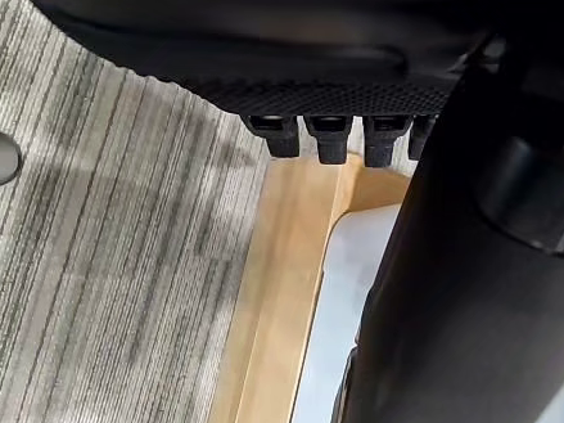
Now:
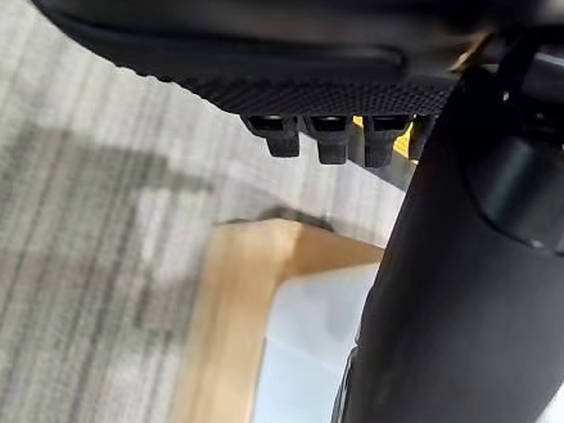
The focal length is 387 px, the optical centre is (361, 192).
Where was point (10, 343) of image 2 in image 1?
[83, 257]
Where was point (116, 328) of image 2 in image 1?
[179, 253]
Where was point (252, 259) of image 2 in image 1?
[311, 194]
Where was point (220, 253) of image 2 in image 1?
[278, 187]
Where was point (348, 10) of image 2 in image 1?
on the gripper
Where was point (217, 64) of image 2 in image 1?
on the gripper
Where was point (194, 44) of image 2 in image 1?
on the gripper
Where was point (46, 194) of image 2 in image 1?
[115, 116]
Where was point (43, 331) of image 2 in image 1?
[112, 247]
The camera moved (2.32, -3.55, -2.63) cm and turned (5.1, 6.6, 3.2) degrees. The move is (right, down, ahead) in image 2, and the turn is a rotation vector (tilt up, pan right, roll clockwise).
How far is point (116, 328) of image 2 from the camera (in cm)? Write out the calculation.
Same point in image 1: (179, 253)
Lens distortion: small
Without the rotation = (179, 253) rotated by (-5.1, -6.6, -3.2) degrees = (122, 306)
Shift in y = 306 - 328 = -22 px
Pixels from centre = 306 - 192 = 114 px
Depth = (focal length * move down - pixels from centre * move ahead) / shift = (387 * (-3.55) - 114 * (-2.63)) / (-22) = (-1373.85 - (-299.82)) / (-22) = -1074.03 / (-22) = 48.8 cm
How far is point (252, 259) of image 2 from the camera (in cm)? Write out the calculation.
Same point in image 1: (311, 194)
Lens distortion: small
Without the rotation = (311, 194) rotated by (-5.1, -6.6, -3.2) degrees = (266, 233)
Shift in y = 233 - 259 = -26 px
Pixels from centre = 233 - 192 = 41 px
Depth = (focal length * move down - pixels from centre * move ahead) / shift = (387 * (-3.55) - 41 * (-2.63)) / (-26) = (-1373.85 - (-107.83)) / (-26) = -1266.02 / (-26) = 48.7 cm
